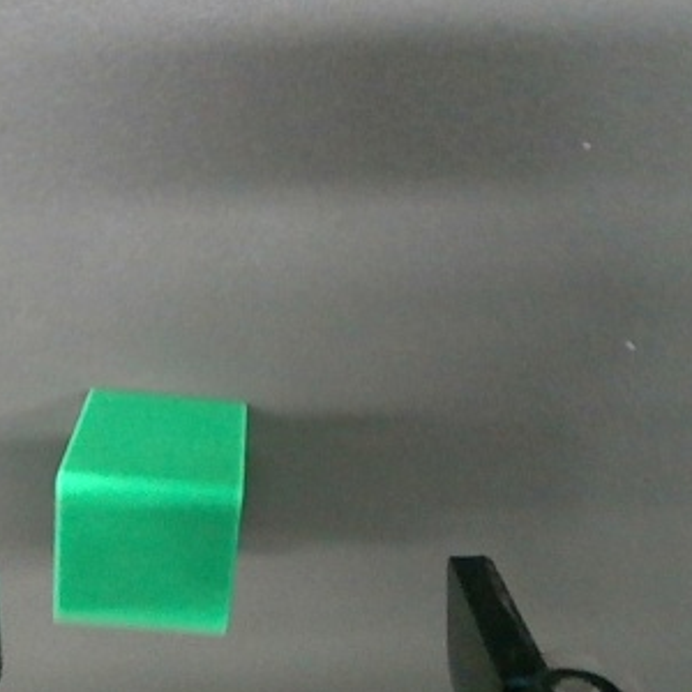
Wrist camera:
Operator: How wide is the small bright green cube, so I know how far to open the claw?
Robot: 3.5 centimeters
